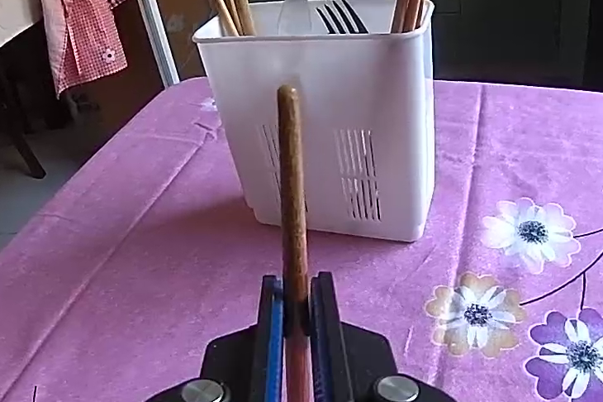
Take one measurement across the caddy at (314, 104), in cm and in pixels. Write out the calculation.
True size: about 16.3 cm
Endpoints: (314, 0), (314, 229)
Apparent size = 229 - 0 = 229 px
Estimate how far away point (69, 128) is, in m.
2.24
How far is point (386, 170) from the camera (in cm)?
31.6
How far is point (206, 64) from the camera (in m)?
0.32
